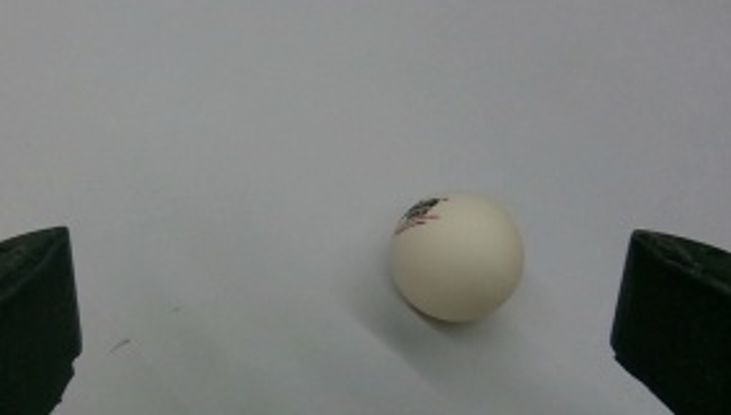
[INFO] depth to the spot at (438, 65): 263 mm.
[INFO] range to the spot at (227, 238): 187 mm.
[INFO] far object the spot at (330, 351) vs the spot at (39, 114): The spot at (39, 114).
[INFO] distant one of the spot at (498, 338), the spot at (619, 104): The spot at (619, 104).
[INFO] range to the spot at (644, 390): 185 mm.
